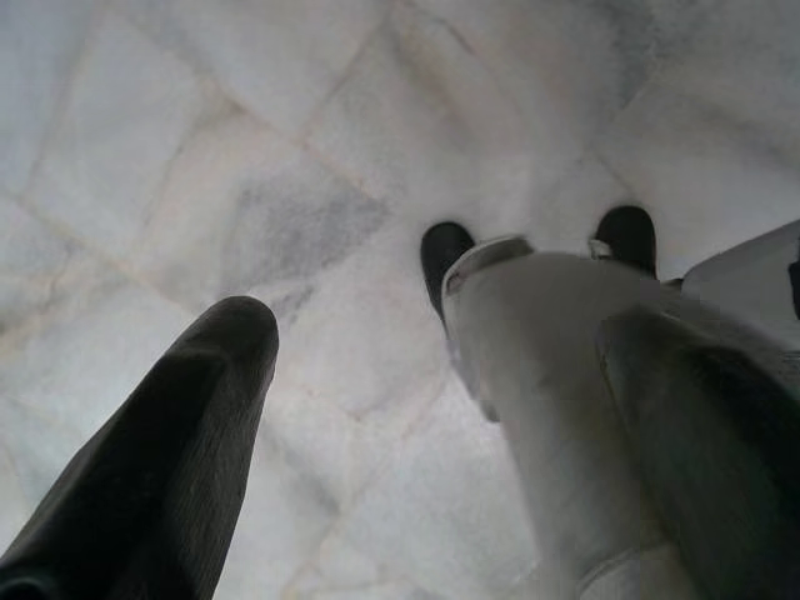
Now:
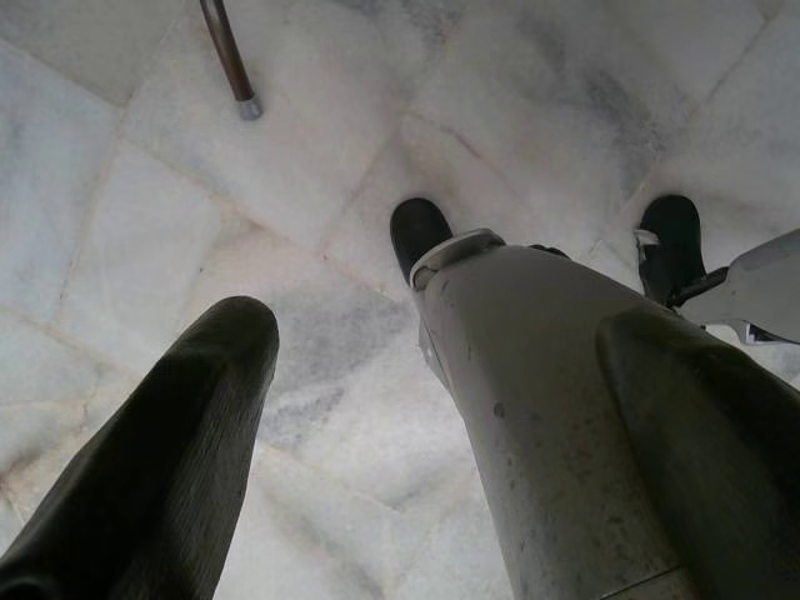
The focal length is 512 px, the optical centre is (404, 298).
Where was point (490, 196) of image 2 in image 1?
[480, 94]
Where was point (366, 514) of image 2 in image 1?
[329, 423]
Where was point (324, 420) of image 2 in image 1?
[292, 319]
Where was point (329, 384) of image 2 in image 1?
[299, 281]
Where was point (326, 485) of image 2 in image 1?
[290, 389]
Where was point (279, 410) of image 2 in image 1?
hidden
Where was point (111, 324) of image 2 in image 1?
[85, 200]
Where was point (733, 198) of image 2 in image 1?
[735, 115]
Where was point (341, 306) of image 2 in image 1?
[318, 199]
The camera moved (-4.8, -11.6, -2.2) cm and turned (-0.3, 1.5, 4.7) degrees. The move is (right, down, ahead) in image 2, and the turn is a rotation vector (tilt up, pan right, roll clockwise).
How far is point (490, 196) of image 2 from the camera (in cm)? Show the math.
Match in image 1: (480, 94)
Lens distortion: small
Corrected for the turn = (480, 94) rotated by (0.3, -1.5, -4.7) degrees = (449, 87)
Parallax in y = 87 - 196 = -109 px
Pixels from centre = 87 - 298 = -211 px
Depth = (focal length * move down - pixels from centre * move ahead) / parallax = (512 * (-11.6) - (-211) * (-2.2)) / (-109) = (-5939.2 - 464.2) / (-109) = -6403.4 / (-109) = 58.7 cm
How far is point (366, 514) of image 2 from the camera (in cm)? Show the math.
Match in image 1: (329, 423)
Lens distortion: small
Corrected for the turn = (329, 423) rotated by (0.3, -1.5, -4.7) degrees = (326, 427)
Parallax in y = 427 - 514 = -87 px
Pixels from centre = 427 - 298 = 129 px
Depth = (focal length * move down - pixels from centre * move ahead) / parallax = (512 * (-11.6) - 129 * (-2.2)) / (-87) = (-5939.2 - (-283.8)) / (-87) = -5655.4 / (-87) = 65.0 cm
